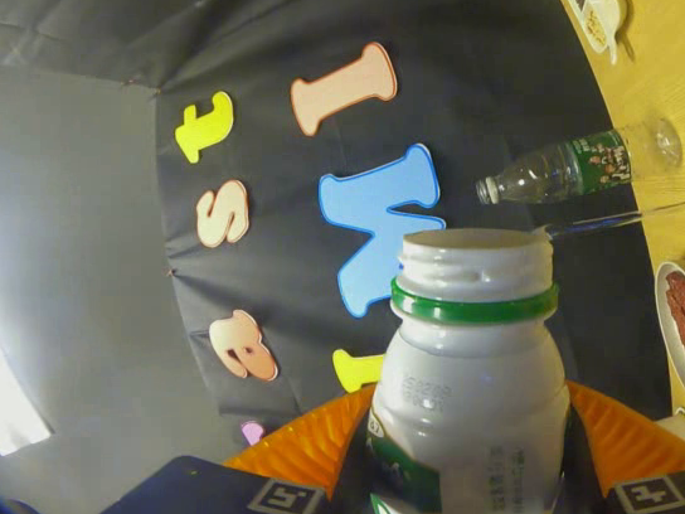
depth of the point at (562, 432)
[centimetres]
9.2 cm
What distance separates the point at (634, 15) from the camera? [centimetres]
27.7 cm
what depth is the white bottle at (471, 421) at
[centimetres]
8.8 cm
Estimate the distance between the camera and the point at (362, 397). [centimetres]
13.3 cm
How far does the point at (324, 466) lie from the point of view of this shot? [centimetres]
9.4 cm
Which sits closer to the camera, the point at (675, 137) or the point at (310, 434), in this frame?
The point at (310, 434)
